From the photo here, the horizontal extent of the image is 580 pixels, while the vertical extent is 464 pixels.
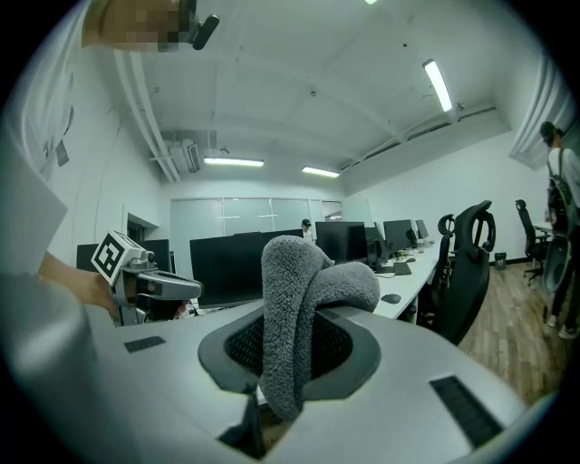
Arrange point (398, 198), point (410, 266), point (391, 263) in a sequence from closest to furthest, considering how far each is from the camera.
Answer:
point (410, 266) < point (391, 263) < point (398, 198)

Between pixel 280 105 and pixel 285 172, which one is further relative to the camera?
pixel 285 172

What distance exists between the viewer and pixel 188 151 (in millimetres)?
2043

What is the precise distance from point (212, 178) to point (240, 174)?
70.1cm

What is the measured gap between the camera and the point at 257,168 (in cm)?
343.4

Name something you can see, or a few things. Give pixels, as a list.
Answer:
- cloth (294, 298)

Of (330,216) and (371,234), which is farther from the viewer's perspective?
(330,216)

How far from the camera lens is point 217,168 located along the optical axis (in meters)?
2.964

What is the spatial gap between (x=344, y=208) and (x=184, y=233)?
4748 millimetres

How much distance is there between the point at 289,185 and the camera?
3.804m

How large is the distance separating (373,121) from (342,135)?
2.846ft

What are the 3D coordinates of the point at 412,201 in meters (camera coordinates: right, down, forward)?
(3.098, -0.744, 2.795)

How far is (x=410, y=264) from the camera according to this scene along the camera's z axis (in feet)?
3.545

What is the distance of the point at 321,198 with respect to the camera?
167.71 inches

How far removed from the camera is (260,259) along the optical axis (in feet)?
2.064

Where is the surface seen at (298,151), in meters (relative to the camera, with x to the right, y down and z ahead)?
(0.201, -2.258, 3.601)

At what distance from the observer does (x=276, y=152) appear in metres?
3.528

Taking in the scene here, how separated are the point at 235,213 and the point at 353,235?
276.8 cm
